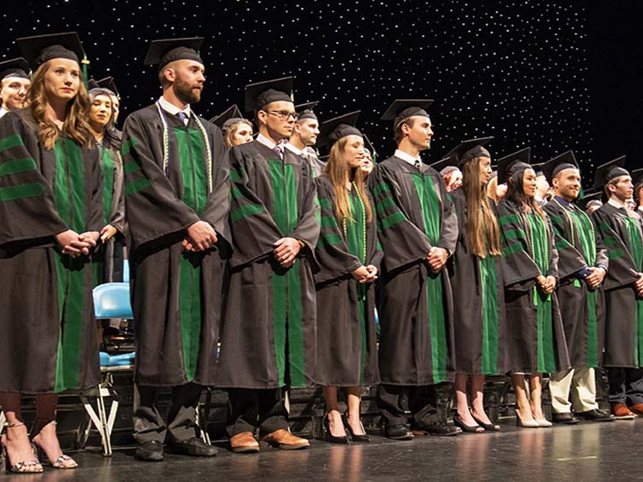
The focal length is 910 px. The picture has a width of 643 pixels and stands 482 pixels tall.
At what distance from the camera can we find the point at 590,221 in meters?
6.64

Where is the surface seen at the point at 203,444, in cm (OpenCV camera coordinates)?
(-56, 96, 433)

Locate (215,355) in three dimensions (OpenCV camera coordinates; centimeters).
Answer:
(-50, 54, 432)

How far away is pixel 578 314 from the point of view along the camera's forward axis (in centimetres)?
627

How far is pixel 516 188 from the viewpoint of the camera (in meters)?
6.23

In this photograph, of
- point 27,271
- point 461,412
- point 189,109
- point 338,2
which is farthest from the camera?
point 338,2

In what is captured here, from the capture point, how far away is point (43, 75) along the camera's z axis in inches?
162

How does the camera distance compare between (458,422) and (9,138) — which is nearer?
(9,138)

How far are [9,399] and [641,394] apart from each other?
464 cm

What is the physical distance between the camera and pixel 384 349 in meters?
5.32

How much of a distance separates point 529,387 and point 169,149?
3.03m

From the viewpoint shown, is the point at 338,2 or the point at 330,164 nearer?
the point at 330,164

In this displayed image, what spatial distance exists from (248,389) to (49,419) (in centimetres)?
98

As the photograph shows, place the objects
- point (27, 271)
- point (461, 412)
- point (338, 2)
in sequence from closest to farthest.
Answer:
1. point (27, 271)
2. point (461, 412)
3. point (338, 2)

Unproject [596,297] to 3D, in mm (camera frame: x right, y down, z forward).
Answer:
(1985, 411, 6441)

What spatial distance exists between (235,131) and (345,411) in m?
2.02

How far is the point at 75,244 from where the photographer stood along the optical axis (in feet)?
12.8

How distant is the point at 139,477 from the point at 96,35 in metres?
5.64

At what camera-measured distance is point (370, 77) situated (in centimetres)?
982

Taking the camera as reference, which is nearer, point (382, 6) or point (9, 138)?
point (9, 138)

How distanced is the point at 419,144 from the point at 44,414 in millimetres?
2866

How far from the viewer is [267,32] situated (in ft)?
30.1

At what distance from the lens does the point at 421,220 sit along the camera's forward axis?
5410 mm
